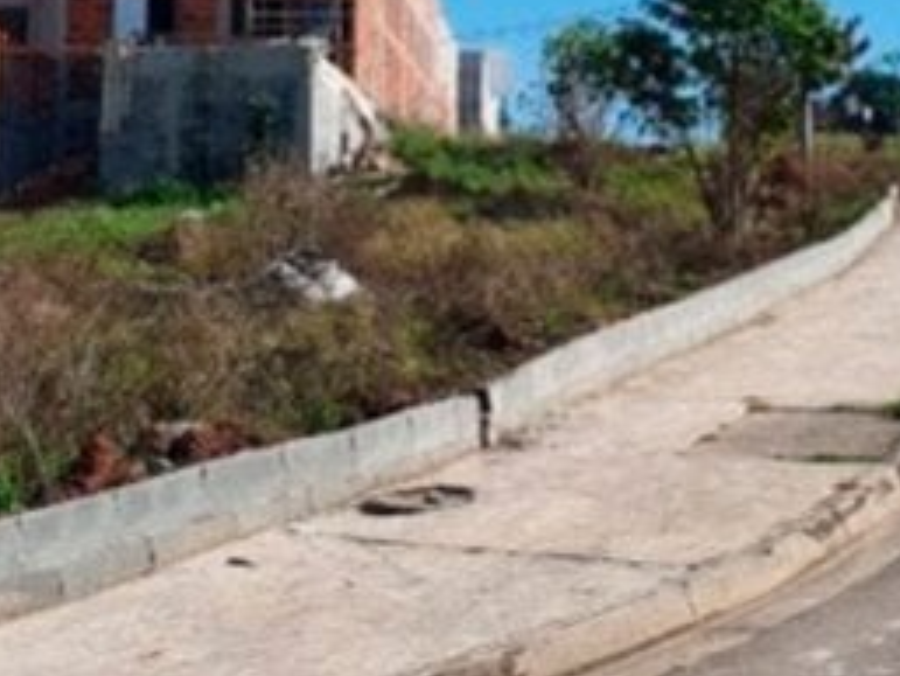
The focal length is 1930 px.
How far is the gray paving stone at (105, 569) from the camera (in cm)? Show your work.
Endpoints: (51, 591), (160, 555)
Real size: about 45.8 cm
Size in the image = sqrt((160 - 51)^2 + (591 - 555)^2) = 115 px
Depth = focal length * real size / size in the image = 1930 * 45.8 / 115 = 768.6 cm
